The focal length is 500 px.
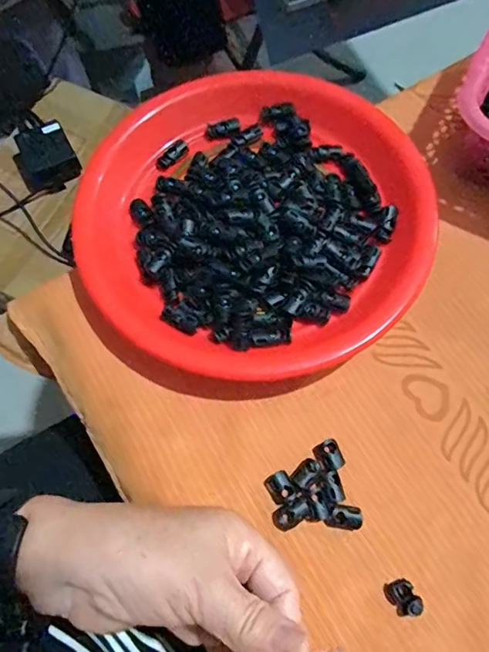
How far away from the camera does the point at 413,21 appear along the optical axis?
0.632m

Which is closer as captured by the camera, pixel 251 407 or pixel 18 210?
pixel 251 407

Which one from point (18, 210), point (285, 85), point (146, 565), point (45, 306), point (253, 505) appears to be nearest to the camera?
point (146, 565)

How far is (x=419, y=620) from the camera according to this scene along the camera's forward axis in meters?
0.299

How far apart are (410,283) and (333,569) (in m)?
0.194

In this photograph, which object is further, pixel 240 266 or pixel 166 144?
pixel 166 144

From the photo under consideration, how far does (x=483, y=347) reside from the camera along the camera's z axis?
1.192ft

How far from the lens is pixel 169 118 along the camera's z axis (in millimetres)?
406

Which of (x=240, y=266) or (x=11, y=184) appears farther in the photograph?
(x=11, y=184)

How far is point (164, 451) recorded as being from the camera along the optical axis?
1.083 feet

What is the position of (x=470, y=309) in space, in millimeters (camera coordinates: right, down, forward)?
(169, -12, 371)

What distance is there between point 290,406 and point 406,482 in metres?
0.091

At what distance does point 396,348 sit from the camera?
0.359 metres

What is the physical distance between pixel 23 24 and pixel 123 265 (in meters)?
0.789

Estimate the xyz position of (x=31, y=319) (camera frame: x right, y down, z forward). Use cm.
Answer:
(-16.0, -0.5, 37.2)

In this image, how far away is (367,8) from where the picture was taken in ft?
1.986

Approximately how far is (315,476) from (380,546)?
0.059 meters

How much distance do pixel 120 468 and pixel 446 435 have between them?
0.734ft

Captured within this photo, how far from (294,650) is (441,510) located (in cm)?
15.1

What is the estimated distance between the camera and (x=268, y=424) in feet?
1.124

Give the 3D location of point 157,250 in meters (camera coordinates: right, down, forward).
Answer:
(-0.063, -0.054, 0.358)

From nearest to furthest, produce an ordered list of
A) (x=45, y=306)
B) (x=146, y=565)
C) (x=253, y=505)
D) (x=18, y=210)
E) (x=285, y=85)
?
(x=146, y=565) → (x=253, y=505) → (x=45, y=306) → (x=285, y=85) → (x=18, y=210)

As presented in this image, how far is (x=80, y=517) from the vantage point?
0.236 meters
